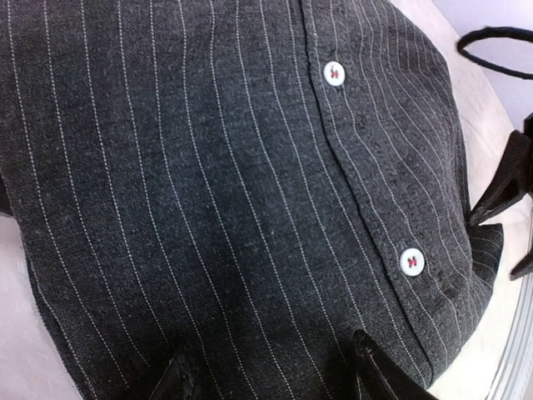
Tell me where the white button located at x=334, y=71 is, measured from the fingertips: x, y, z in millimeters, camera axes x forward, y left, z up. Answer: (49, -34, 119)
